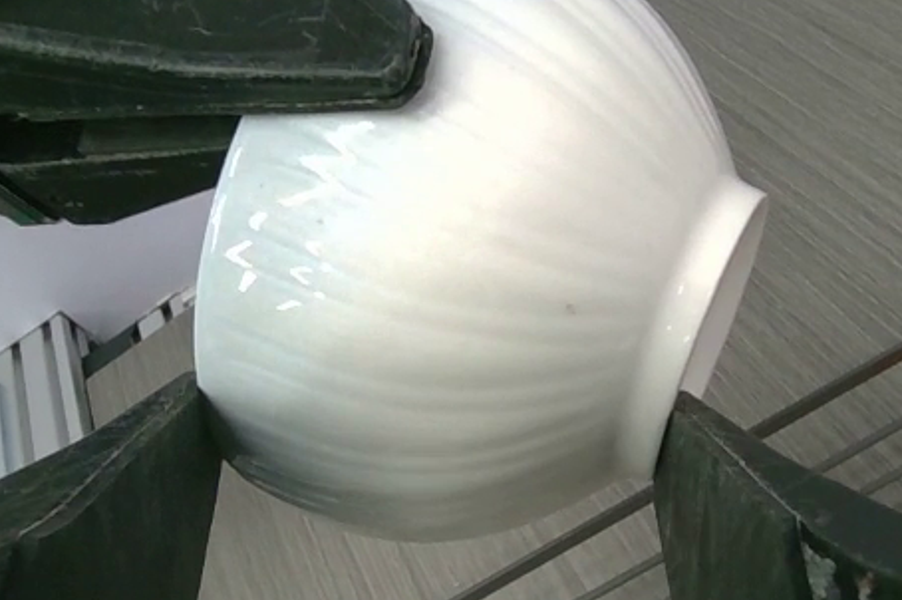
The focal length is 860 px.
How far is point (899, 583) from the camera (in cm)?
6.7
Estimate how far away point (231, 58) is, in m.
0.111
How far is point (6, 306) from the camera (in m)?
0.658
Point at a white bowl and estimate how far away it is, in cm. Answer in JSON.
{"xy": [475, 269], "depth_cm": 11.8}
